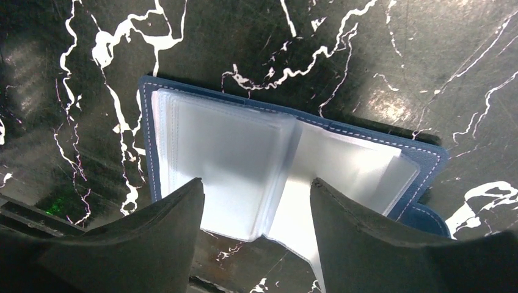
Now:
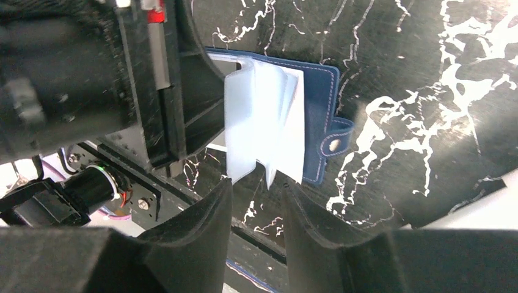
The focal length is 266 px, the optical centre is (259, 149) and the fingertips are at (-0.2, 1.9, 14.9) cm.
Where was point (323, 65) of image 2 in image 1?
[426, 142]
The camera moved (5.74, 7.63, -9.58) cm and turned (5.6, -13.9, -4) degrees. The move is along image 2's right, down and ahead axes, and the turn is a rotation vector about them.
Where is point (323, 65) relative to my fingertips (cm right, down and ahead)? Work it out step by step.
Match in image 1: (426, 142)
Lens distortion: small
With the camera's turn undone = (426, 142) rotated by (-5.6, 13.9, 4) degrees = (535, 186)
Shift in x = 535 - 323 = 212 px
Pixels from centre = 535 - 259 = 276 px
Depth = (focal length * move right - pixels from centre * move ahead) / shift = (266 * 5.74 - 276 * (-9.58)) / 212 = (1526.84 - (-2644.08)) / 212 = 4170.92 / 212 = 19.7 cm
Right of the camera = (x - centre x) * depth / focal length = (323 - 259) * 19.7 / 266 = 4.7 cm
Down from the camera = (y - centre y) * depth / focal length = (65 - 149) * 19.7 / 266 = -6.2 cm
Offset = (right, down, depth) - fingertips = (4.7, -6.2, 19.7) - (-0.2, 1.9, 14.9) = (4.9, -8.1, 4.8) cm
Between the fingers? no
